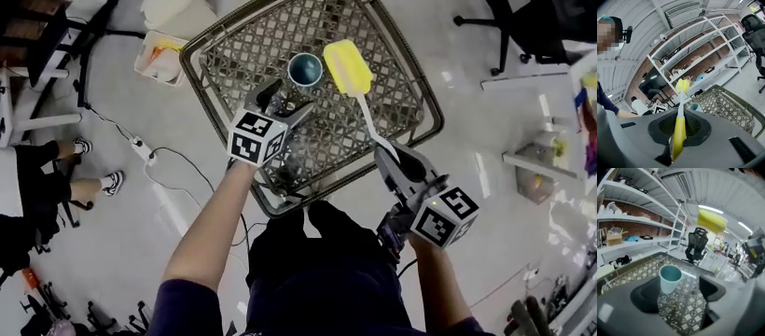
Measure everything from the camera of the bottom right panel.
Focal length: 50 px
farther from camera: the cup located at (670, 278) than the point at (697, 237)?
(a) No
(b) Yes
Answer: a
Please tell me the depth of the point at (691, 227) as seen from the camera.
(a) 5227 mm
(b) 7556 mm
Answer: a
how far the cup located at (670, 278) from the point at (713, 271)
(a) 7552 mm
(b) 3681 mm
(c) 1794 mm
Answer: c
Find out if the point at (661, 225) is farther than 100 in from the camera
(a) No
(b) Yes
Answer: a
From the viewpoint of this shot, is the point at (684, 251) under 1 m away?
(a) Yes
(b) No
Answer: b
